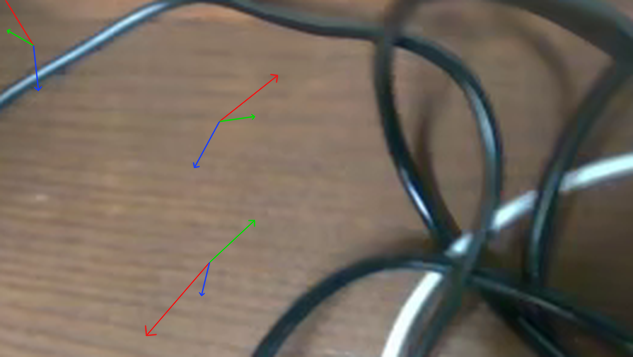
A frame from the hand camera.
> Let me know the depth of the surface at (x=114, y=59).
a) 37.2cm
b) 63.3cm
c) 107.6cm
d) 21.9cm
d) 21.9cm
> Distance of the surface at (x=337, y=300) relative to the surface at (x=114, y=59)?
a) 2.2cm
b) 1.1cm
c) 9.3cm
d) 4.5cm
c) 9.3cm
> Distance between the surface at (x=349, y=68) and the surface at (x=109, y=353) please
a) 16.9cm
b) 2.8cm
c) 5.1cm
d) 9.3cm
d) 9.3cm
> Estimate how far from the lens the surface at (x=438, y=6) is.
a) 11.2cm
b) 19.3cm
b) 19.3cm
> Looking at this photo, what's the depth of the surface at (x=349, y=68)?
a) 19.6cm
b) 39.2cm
a) 19.6cm
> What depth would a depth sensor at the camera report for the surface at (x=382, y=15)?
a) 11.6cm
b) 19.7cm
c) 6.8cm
b) 19.7cm
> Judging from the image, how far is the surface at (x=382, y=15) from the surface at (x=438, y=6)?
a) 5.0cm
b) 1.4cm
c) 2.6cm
b) 1.4cm
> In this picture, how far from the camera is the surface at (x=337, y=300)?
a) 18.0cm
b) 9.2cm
a) 18.0cm
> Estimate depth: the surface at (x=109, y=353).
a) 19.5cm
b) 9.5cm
a) 19.5cm
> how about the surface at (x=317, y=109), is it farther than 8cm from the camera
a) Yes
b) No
a) Yes
